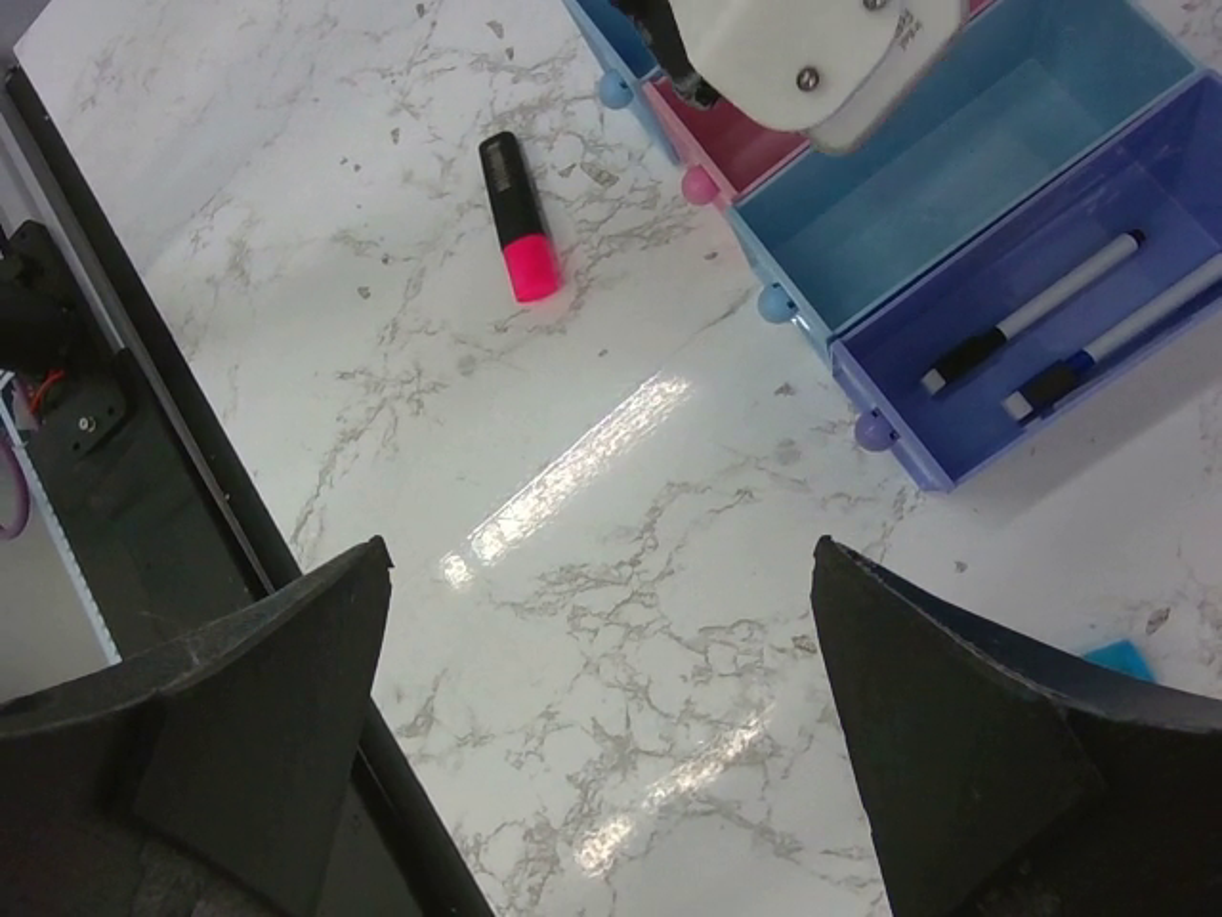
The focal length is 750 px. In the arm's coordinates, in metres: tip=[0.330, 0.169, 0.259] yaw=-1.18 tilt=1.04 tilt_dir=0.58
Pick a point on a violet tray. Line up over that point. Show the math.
Violet tray: pixel (1146, 220)
Spot straight below the gripper: (749, 565)
Gap right in the picture: about 0.186 m
Gap up in the picture: about 0.152 m
Picture right, in the arm's axes = (cos(yaw), sin(yaw)) = (cos(-1.18), sin(-1.18)) = (0.381, -0.925)
Picture up, in the arm's axes = (-sin(yaw), cos(yaw)) = (0.925, 0.381)
Move = gap right * picture right + gap up * picture up = 0.186 * (0.381, -0.925) + 0.152 * (0.925, 0.381) = (0.211, -0.114) m
Goal = tip + move = (0.330, 0.169) + (0.211, -0.114) = (0.541, 0.055) m
Length of the move = sqrt(0.211^2 + (-0.114)^2) = 0.240 m
Lined up to begin with (within 0.02 m)? 0.240 >= 0.02, so no
